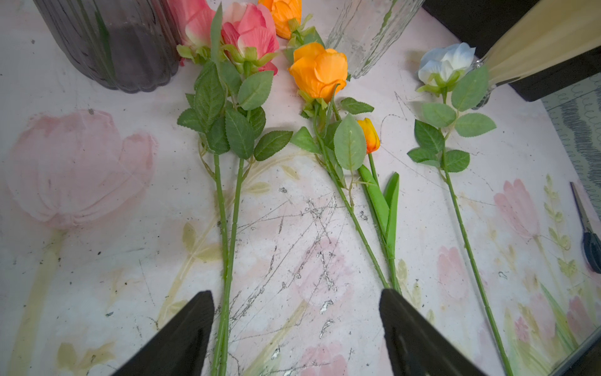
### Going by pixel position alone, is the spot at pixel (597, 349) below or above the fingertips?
below

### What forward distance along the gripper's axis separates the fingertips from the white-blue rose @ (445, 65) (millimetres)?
307

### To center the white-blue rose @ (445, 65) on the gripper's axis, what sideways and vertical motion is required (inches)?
9.1 to the right / 3.7 up

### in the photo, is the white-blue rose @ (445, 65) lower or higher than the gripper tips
higher

